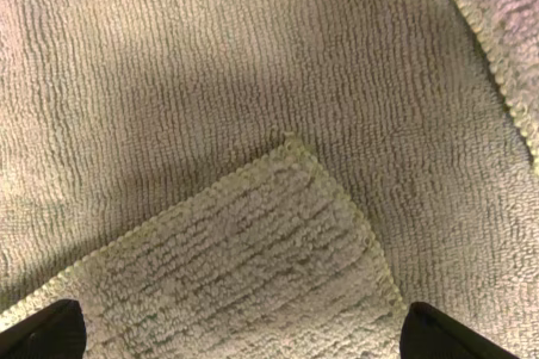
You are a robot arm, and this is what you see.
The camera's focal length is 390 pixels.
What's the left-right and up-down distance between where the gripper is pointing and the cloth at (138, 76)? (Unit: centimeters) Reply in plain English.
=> That's 3 cm left and 5 cm up.
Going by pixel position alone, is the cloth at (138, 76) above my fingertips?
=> Yes.
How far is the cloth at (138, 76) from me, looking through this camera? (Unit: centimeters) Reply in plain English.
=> Close to 12 cm.
